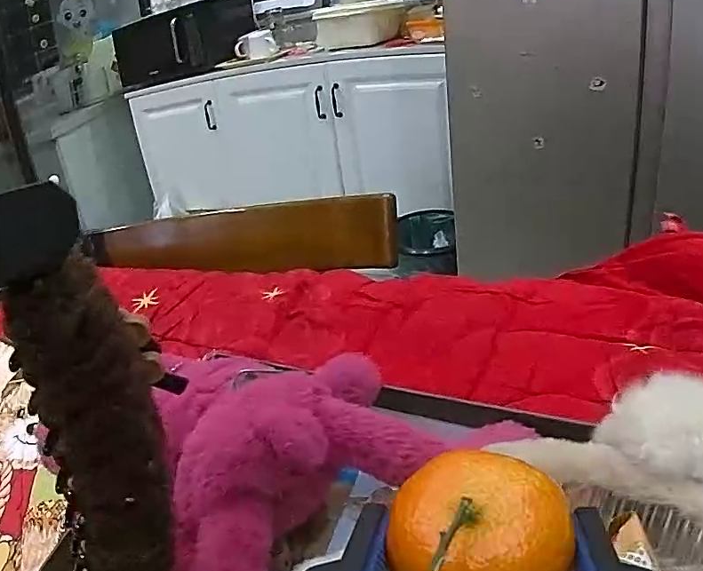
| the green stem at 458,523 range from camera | 9 cm |
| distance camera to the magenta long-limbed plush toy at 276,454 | 18 cm |
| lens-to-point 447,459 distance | 11 cm |
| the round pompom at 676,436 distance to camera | 15 cm |
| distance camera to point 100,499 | 13 cm |
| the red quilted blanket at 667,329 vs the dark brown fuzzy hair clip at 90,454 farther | the red quilted blanket |
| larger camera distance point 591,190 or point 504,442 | point 591,190 |
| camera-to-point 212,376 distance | 22 cm |
